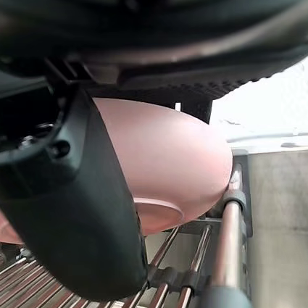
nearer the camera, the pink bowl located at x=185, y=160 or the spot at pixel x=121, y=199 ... The spot at pixel x=121, y=199.
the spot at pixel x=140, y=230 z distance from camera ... 91 mm.
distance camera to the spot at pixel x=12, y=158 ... 41 mm.
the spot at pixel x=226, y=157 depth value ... 108 mm.
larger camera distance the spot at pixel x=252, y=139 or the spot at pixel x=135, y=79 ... The spot at pixel x=252, y=139.
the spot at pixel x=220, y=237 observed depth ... 79 mm.
